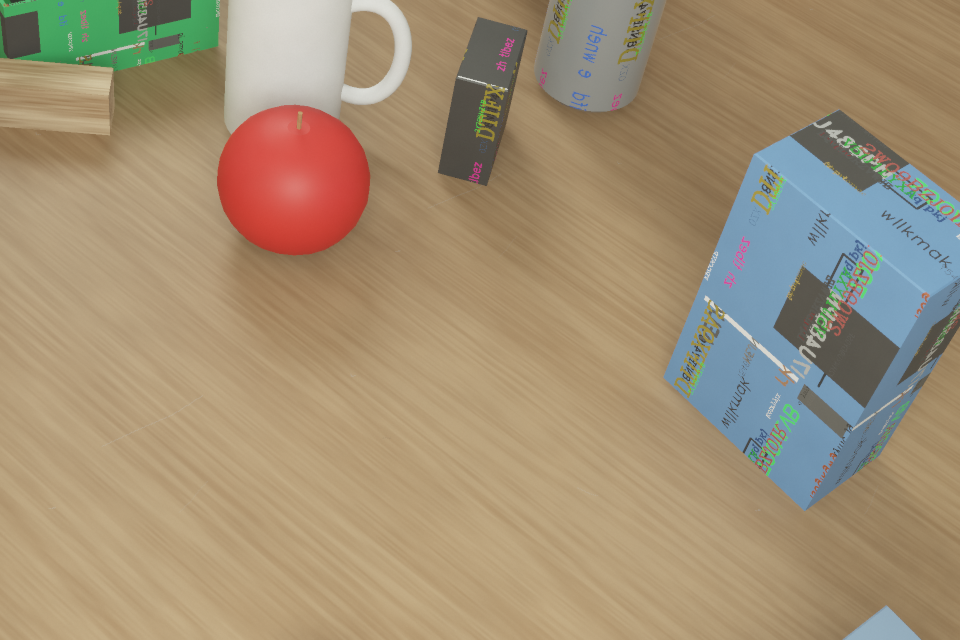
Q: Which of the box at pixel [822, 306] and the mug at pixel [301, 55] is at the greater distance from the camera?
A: The mug
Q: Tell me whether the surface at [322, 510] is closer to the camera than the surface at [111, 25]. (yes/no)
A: Yes
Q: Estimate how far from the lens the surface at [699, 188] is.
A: 89.8 cm
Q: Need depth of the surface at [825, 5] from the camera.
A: 105.3 cm
